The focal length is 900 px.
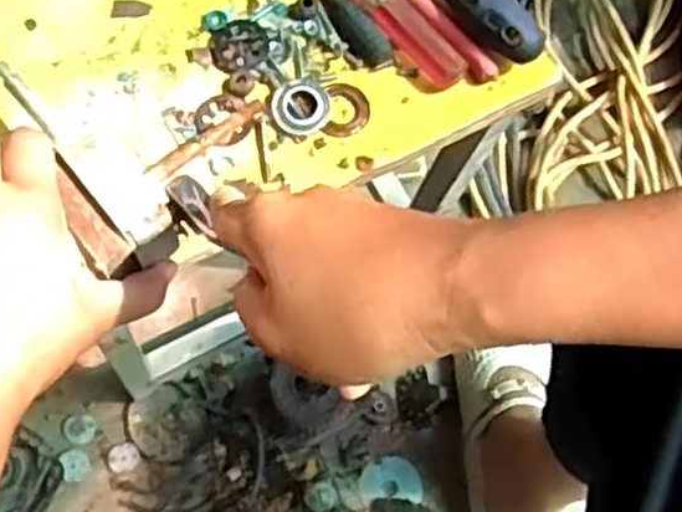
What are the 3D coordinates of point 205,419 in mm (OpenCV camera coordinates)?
(-131, 157, 875)

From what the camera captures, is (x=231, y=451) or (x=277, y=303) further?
(x=231, y=451)

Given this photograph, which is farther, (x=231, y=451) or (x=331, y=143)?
(x=231, y=451)

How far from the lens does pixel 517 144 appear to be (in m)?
0.985

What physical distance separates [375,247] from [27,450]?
595 millimetres

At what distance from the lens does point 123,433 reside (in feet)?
2.842

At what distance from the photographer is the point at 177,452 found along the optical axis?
0.867m

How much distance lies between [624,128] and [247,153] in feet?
2.020

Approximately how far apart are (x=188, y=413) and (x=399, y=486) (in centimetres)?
21.3

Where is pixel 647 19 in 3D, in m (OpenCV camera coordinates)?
(0.352, -0.273, 1.050)

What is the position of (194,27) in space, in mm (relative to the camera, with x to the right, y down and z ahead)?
(-86, -134, 522)

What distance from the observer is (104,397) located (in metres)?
0.874

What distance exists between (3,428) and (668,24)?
0.933m

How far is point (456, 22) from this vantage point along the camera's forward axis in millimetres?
523

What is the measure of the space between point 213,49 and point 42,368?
0.749 feet

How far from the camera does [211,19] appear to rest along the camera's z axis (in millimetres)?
522

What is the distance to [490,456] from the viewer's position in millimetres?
846

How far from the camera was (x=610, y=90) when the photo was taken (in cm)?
99.9

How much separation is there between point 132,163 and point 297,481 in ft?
1.469

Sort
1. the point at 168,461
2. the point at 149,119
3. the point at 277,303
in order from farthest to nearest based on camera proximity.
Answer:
the point at 168,461 → the point at 149,119 → the point at 277,303

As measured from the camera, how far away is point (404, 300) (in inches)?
11.52

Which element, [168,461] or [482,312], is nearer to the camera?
[482,312]

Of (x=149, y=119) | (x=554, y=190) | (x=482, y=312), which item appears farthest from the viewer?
(x=554, y=190)
